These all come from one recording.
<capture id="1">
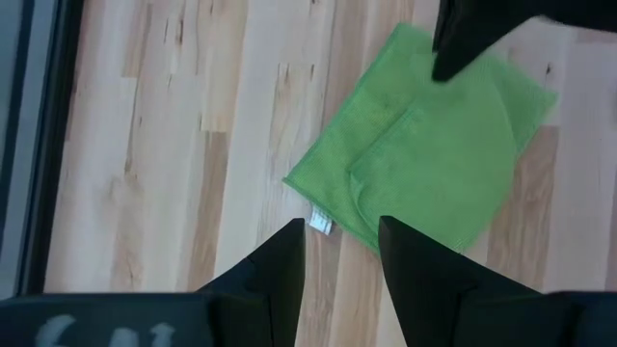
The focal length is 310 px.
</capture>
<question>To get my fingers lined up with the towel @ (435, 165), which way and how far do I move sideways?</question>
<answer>Estimate: 10.4 centimeters to the right.</answer>
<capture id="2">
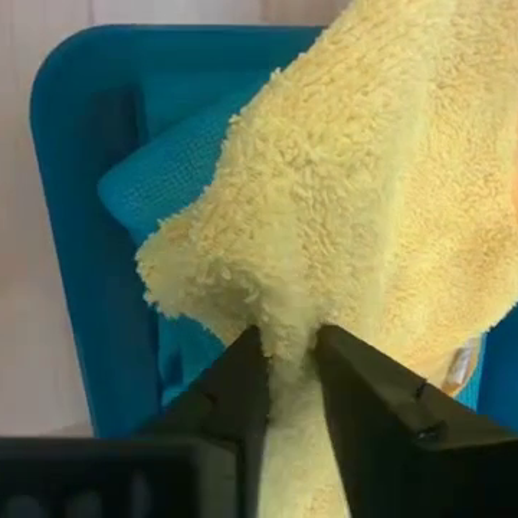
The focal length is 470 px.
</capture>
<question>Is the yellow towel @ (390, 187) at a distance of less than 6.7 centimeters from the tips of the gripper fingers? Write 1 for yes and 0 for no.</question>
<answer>1</answer>
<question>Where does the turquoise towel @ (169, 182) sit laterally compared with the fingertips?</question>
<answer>Roughly 3.5 centimeters to the left.</answer>
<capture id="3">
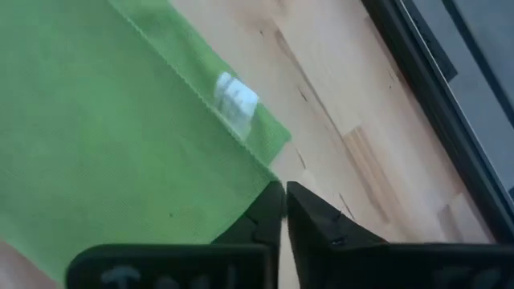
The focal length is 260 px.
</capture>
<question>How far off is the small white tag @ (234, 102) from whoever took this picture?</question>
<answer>Roughly 21.4 centimeters.</answer>
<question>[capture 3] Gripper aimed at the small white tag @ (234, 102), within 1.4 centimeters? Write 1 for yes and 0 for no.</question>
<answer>0</answer>
